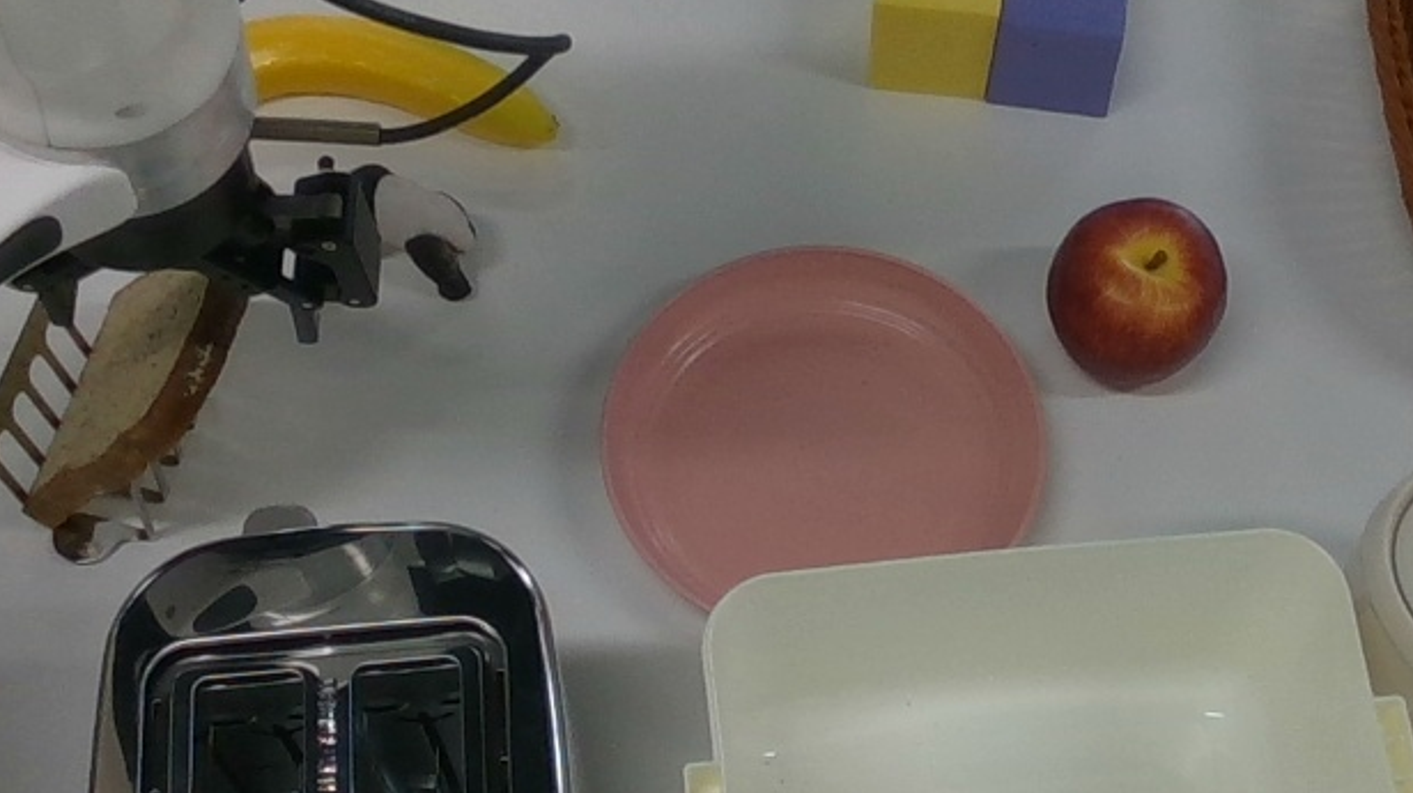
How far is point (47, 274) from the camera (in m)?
0.755
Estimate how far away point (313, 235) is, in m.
0.736
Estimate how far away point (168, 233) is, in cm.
67.2
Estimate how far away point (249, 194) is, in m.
0.704
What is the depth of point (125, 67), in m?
0.564
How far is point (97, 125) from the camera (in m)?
0.587
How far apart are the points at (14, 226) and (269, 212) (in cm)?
13.0
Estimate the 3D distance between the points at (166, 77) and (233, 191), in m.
0.100
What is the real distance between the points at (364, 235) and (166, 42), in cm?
19.2
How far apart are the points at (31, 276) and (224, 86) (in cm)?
19.0
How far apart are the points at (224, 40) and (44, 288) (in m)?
0.213
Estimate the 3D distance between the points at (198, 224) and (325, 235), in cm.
5.3
